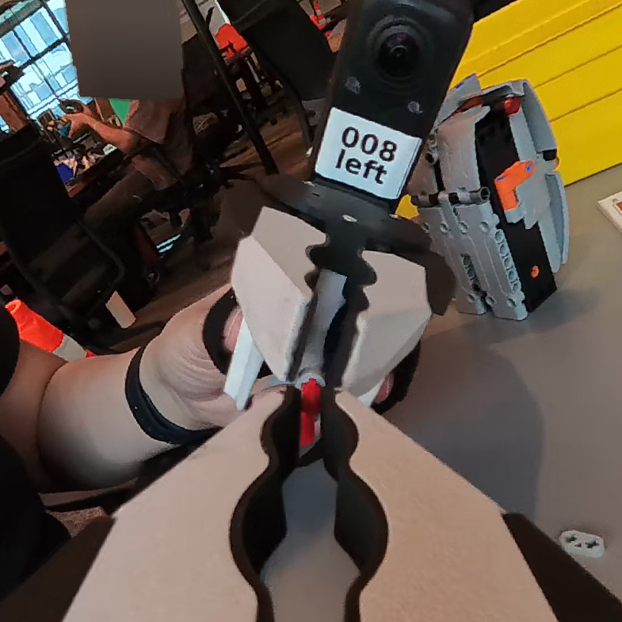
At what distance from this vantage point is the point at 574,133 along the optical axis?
0.491 m

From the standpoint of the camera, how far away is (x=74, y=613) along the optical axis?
7.3cm

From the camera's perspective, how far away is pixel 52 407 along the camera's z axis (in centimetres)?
44.1

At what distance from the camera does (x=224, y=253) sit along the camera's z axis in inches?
153.23

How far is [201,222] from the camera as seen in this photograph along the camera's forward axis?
4.192m

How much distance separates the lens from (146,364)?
0.366 m

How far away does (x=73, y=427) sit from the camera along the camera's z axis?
423 mm
